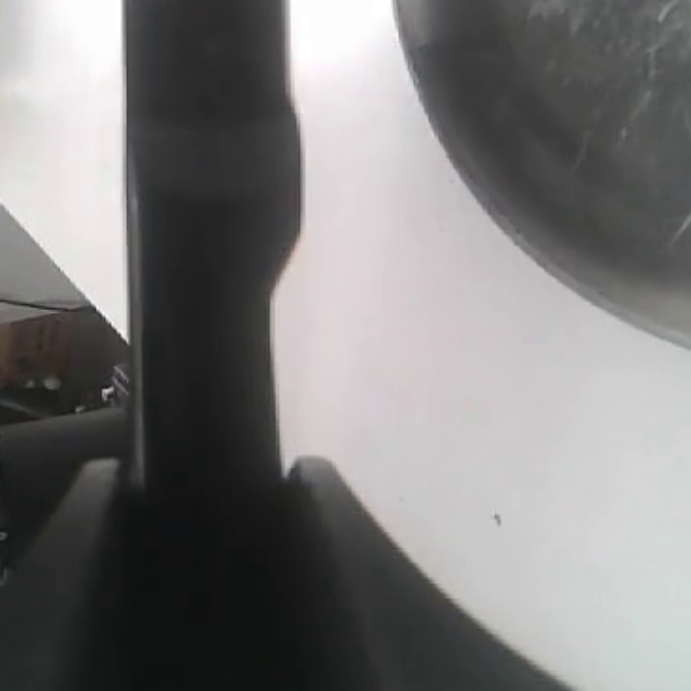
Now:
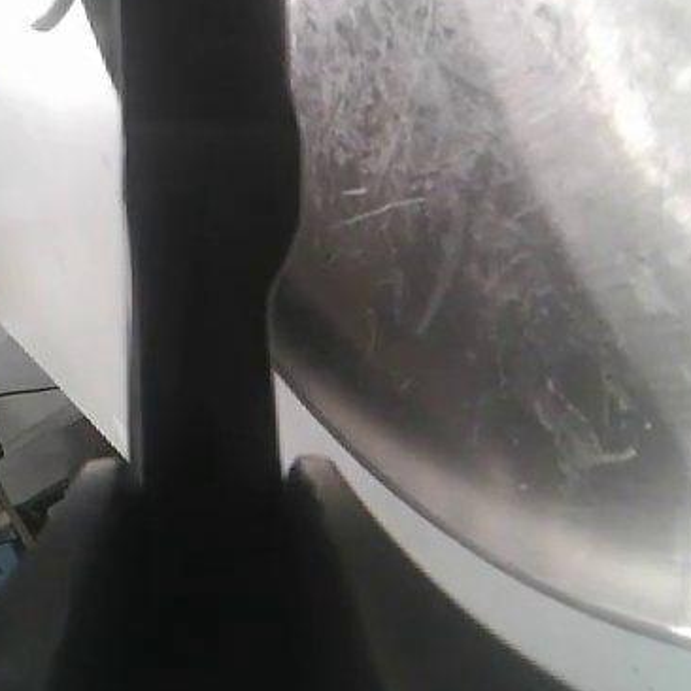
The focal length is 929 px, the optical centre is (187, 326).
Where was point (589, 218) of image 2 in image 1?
out of view
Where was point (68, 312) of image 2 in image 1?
[118, 165]
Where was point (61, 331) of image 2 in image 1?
[94, 187]
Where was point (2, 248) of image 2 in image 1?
[47, 98]
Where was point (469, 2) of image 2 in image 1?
out of view
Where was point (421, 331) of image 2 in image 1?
[647, 151]
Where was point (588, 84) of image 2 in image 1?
out of view
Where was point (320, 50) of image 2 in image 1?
out of view
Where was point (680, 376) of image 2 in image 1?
out of view
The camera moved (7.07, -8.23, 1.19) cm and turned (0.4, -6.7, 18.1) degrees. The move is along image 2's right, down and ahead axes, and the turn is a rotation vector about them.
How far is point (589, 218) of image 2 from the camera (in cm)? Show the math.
Same point in image 1: out of view, so can't triangulate
Estimated depth ≈ 15.4 cm
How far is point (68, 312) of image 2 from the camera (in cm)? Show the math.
Same point in image 1: (118, 165)
Lens distortion: small
Without the rotation = (118, 165) rotated by (-0.4, 6.7, -18.1) degrees = (180, 185)
Shift in y = 185 − 312 = -127 px
Pixels from centre = 185 − 326 = -141 px
Depth = (focal length × move down − pixels from centre × move ahead) / shift = (929 × (-8.23) − (-141) × 1.19) / (-127) = (-7645.67 − (-167.79)) / (-127) = -7477.88 / (-127) = 58.9 cm
